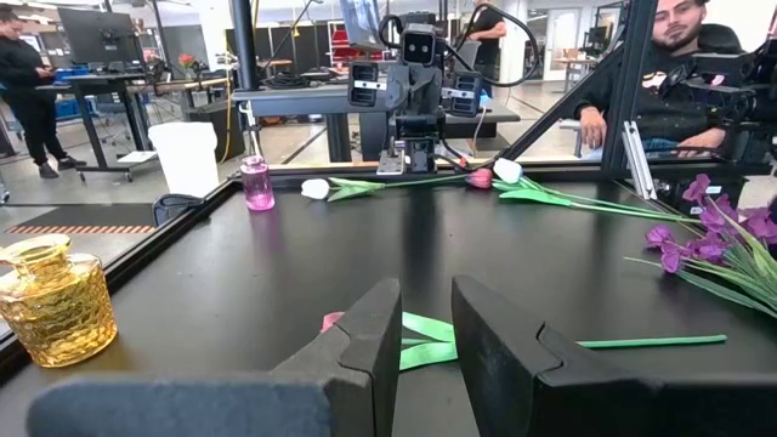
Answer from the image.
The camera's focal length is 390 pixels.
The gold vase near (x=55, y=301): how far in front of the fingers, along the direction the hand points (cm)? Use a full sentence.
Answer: Only counting the approach direction, the gold vase near (x=55, y=301) is forward of the fingertip plane by 16.6 centimeters.
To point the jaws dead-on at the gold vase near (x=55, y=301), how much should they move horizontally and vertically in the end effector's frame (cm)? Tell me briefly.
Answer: Go 27.3 centimeters left and 10.6 centimeters down.
